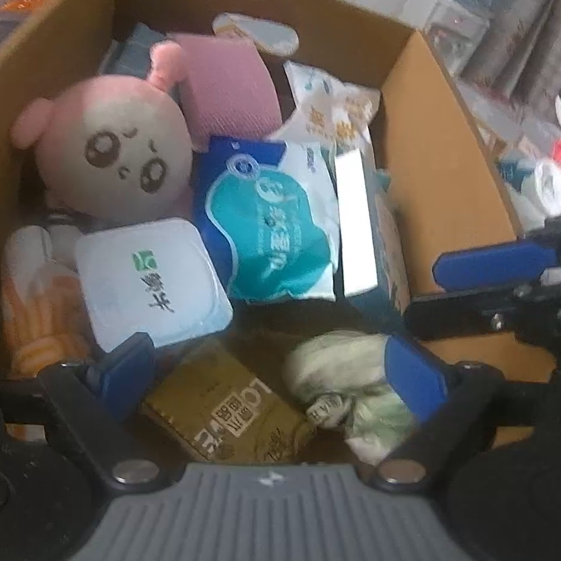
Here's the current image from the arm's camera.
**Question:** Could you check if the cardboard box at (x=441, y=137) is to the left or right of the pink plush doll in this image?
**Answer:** Right.

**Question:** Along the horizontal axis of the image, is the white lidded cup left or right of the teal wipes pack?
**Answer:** Left.

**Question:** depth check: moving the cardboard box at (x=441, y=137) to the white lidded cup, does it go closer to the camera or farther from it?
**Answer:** Closer.

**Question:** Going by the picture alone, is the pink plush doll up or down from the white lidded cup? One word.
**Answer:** Up.

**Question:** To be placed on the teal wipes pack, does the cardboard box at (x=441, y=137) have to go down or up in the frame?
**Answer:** Down.

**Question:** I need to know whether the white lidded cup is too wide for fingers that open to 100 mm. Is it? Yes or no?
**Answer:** No.

